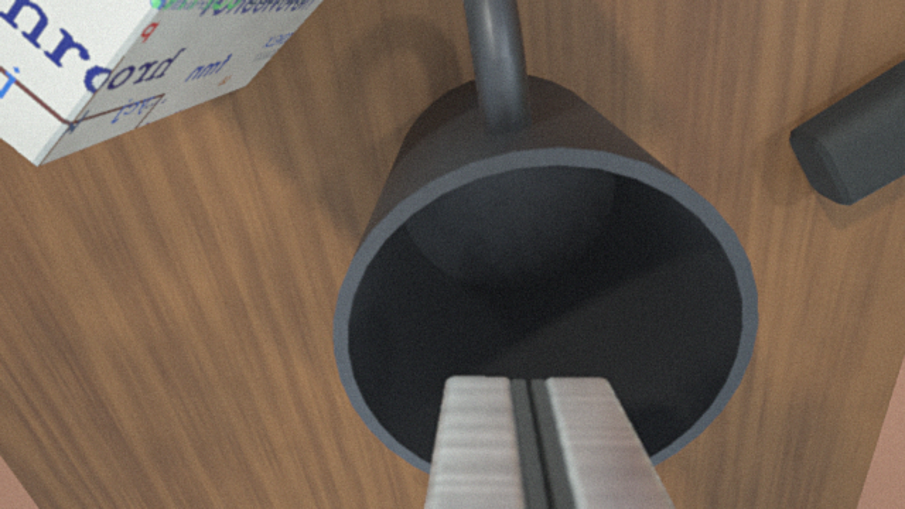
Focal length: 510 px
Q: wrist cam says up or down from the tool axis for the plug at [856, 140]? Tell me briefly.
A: Go up.
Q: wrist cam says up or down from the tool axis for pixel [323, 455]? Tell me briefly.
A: Go down.
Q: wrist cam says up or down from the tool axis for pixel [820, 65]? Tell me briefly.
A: Go up.
